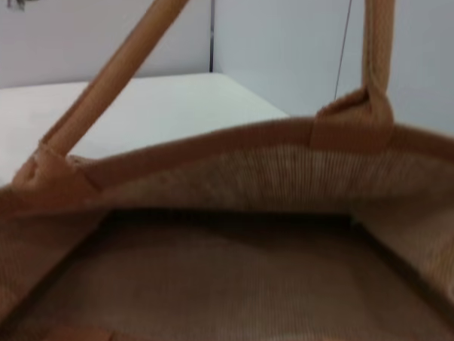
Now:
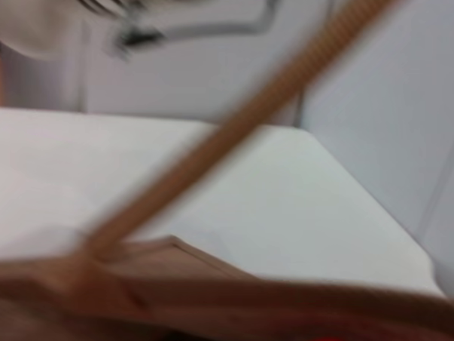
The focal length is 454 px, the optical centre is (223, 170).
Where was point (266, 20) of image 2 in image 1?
out of view
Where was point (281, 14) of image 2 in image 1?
out of view
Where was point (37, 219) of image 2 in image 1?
out of view
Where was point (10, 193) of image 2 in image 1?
out of view
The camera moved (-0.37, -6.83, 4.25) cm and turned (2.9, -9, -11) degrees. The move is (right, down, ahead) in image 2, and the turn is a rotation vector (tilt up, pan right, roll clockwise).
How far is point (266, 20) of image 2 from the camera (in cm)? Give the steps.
Match in image 1: out of view, so can't triangulate
Depth ≈ 80.3 cm
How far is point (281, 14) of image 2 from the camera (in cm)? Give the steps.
Match in image 1: out of view, so can't triangulate
Depth ≈ 80.1 cm
